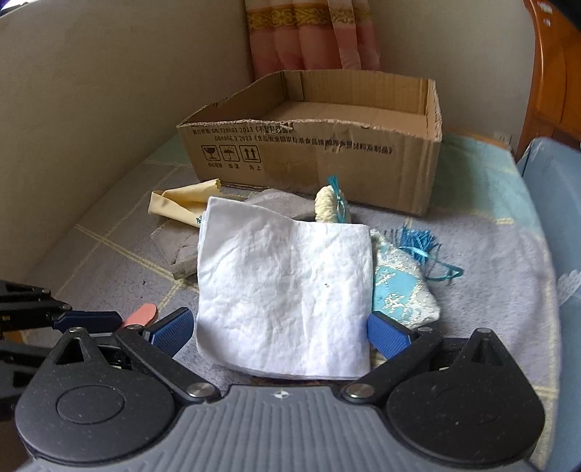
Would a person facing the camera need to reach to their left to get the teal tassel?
yes

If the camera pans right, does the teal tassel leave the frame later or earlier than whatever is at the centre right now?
later

